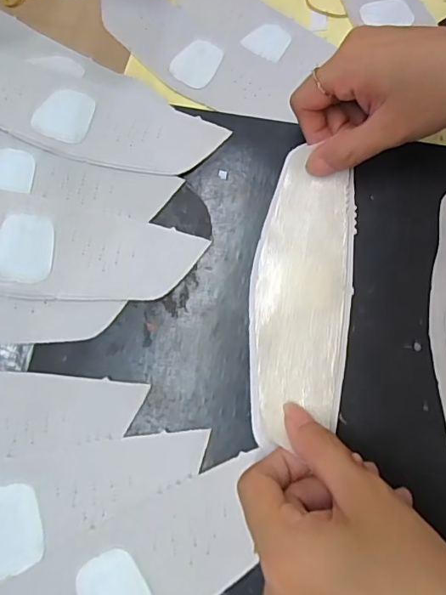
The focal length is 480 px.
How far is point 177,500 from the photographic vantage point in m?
0.27

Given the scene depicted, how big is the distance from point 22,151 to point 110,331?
0.12 m

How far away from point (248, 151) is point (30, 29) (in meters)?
0.21

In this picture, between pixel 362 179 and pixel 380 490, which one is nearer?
pixel 380 490

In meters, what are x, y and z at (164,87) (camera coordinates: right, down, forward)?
(-0.043, -0.156, 0.330)

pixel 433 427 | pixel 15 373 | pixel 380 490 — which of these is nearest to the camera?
pixel 380 490

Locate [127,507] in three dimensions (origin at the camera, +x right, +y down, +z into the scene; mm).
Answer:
(-45, 98, 271)

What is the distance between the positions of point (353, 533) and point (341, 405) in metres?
0.07

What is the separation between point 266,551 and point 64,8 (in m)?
0.38

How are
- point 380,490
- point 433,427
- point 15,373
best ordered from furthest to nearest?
point 15,373, point 433,427, point 380,490

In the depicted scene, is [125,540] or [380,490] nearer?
[380,490]

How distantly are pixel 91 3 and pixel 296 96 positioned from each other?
0.21 metres

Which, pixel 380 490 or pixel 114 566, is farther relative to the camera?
pixel 114 566

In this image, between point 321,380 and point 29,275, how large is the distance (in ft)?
0.57

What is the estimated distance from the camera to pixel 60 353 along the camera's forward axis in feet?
0.94

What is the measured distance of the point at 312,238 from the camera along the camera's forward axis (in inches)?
10.97

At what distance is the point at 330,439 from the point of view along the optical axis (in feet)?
0.80

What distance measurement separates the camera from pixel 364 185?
28.1cm

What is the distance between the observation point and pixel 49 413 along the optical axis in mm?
284

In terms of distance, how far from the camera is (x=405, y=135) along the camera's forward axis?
0.775 feet

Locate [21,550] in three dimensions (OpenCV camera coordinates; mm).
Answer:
(-94, 116, 274)

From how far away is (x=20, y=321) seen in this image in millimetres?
287

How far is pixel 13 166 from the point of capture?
0.948 feet
